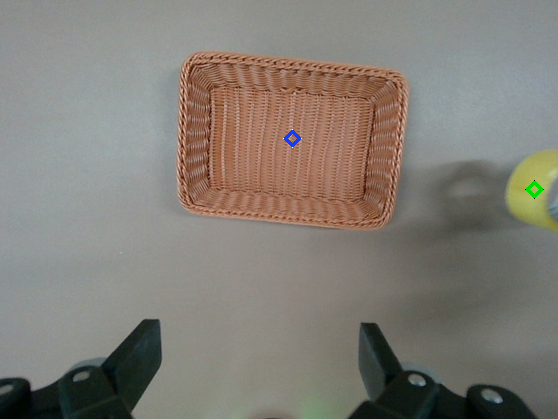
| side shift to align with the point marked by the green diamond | 29.3cm right |
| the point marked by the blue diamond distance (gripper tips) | 39.2cm |
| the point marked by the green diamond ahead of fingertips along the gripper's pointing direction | 21.7cm |
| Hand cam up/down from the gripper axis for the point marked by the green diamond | up |
